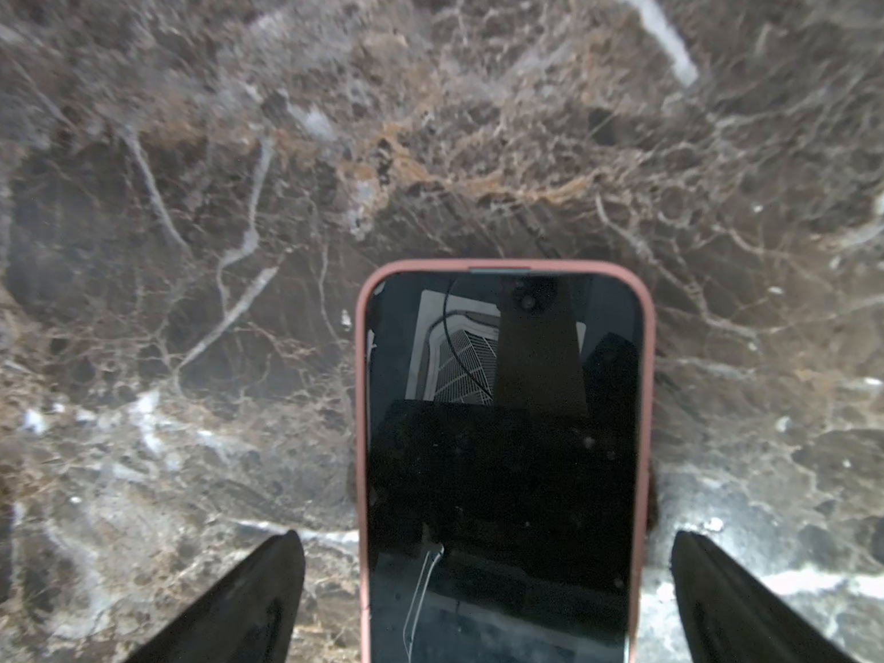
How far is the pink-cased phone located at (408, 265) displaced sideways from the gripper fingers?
20 millimetres to the left, more or less.
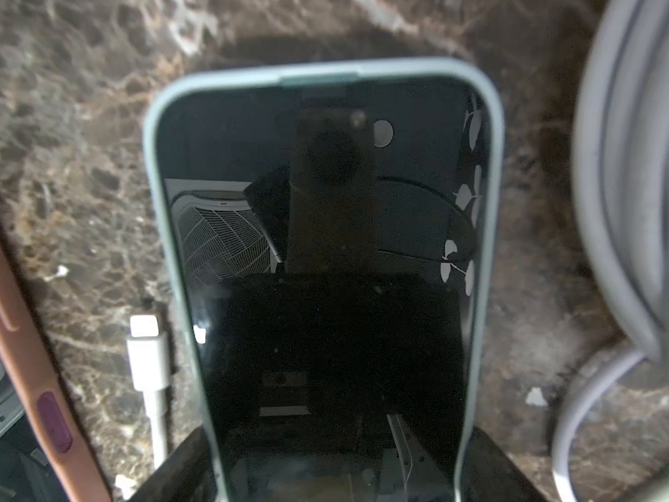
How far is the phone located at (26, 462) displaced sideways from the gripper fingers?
106 millimetres to the left, more or less.
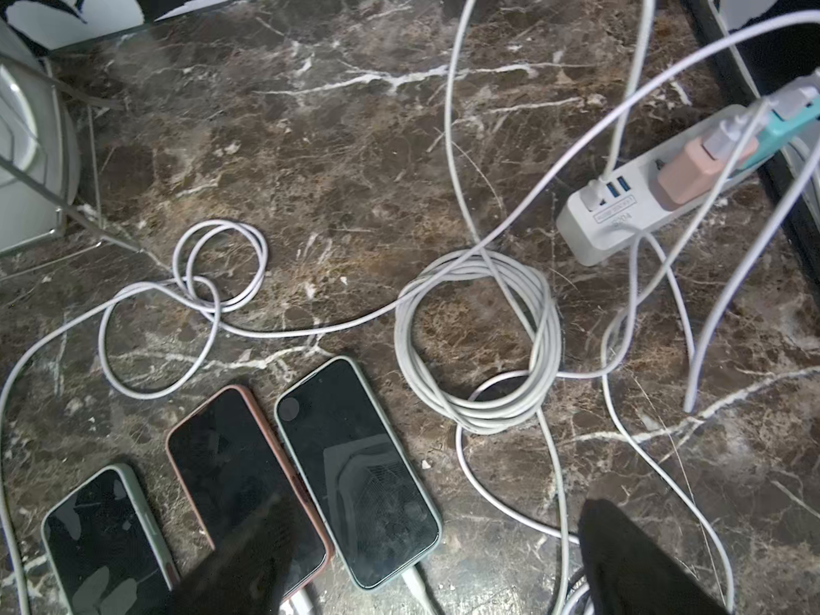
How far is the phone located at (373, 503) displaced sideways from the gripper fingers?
44 millimetres to the left, more or less.
